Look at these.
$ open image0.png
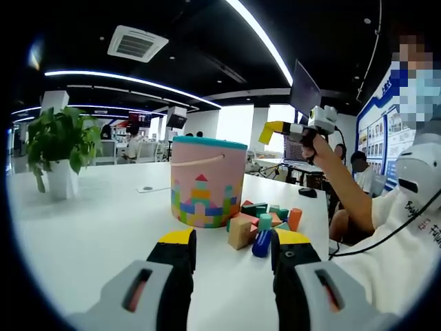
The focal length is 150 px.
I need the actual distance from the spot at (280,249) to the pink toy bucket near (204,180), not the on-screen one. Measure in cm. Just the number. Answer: 24
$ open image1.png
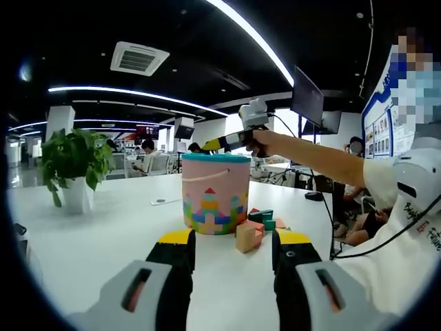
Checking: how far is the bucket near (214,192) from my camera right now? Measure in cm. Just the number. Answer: 33
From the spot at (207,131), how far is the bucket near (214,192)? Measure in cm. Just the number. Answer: 625
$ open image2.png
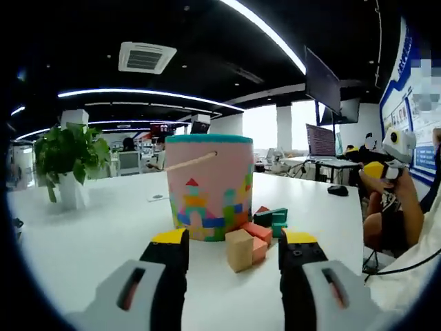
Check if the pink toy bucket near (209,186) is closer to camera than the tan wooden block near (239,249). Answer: no
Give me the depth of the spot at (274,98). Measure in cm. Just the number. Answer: 466
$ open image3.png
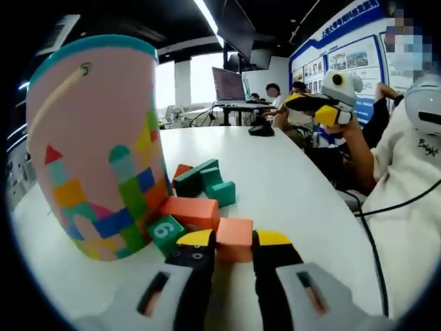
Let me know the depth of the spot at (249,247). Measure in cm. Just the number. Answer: 10
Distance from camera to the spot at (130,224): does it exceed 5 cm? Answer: yes
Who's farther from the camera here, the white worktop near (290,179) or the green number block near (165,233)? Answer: white worktop
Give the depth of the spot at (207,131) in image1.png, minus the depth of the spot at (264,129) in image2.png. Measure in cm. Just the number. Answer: 101
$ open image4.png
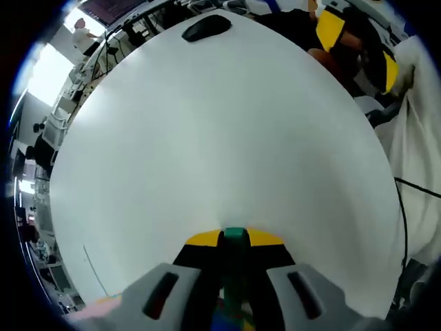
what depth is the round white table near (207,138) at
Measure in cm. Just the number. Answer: 15
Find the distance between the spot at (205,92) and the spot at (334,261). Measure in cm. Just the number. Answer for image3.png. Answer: 478
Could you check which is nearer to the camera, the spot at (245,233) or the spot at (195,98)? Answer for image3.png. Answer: spot at (245,233)
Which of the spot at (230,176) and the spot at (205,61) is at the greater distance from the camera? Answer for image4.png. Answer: spot at (205,61)
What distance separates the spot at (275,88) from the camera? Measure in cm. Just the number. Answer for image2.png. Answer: 376
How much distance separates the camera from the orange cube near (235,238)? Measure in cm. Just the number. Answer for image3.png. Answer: 11
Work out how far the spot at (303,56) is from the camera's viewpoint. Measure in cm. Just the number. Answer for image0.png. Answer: 194
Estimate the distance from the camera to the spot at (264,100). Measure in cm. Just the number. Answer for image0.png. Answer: 480
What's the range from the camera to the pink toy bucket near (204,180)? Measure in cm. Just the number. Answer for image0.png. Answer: 30
